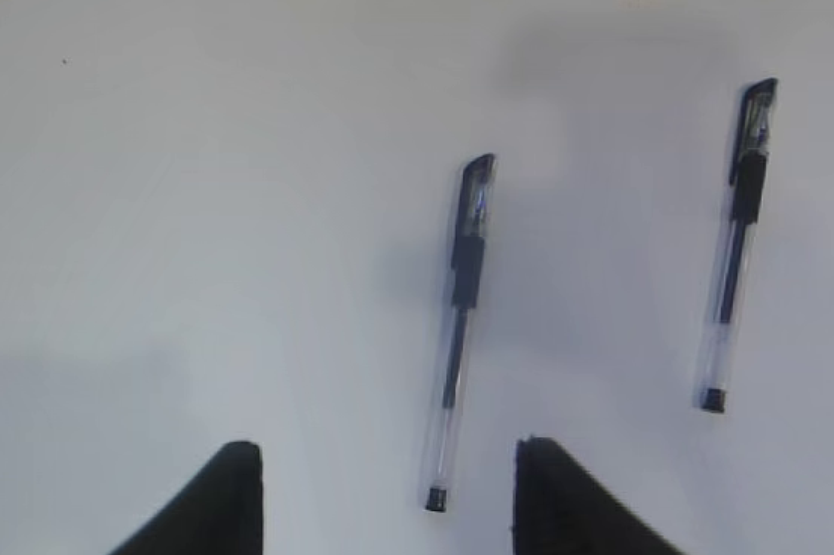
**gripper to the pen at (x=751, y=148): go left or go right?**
I'd say right.

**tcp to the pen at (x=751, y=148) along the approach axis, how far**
I'd say 22.5 cm.

